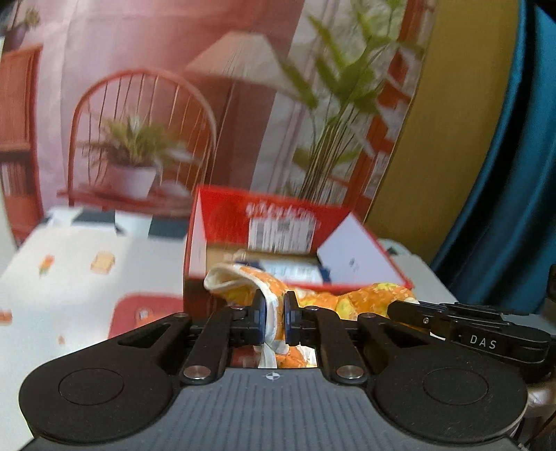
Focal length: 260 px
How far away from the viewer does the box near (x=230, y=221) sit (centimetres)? I'd estimate 47.1 cm.
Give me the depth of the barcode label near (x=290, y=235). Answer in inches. Estimated at 20.1 in.
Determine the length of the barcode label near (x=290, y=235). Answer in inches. I'd put the barcode label near (x=290, y=235) at 5.1 in.
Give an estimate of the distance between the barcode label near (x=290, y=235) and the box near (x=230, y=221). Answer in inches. Roughly 4.8 in.
